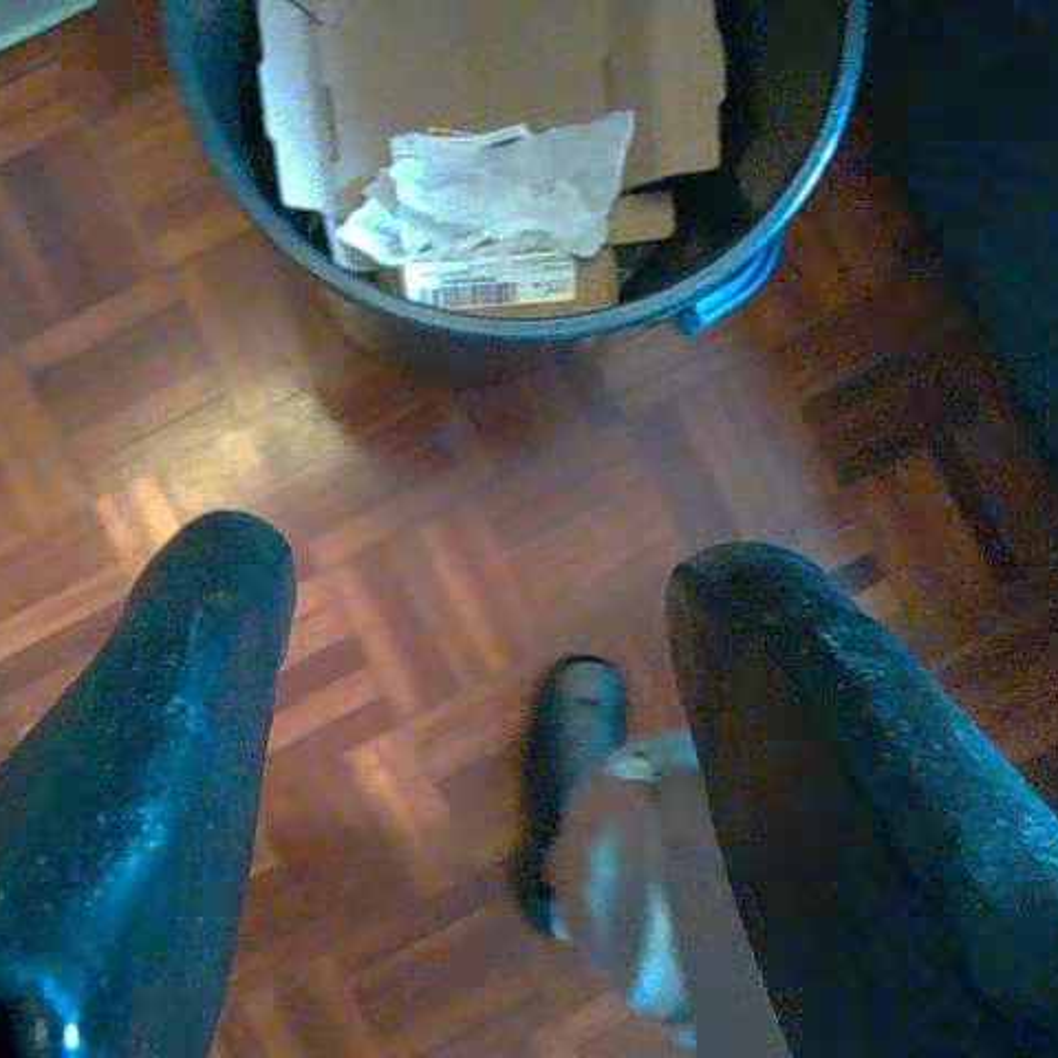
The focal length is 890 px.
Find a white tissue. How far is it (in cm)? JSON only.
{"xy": [505, 192], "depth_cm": 49.6}
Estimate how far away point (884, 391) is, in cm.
64.9
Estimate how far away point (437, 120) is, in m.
0.510
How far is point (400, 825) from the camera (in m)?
0.648
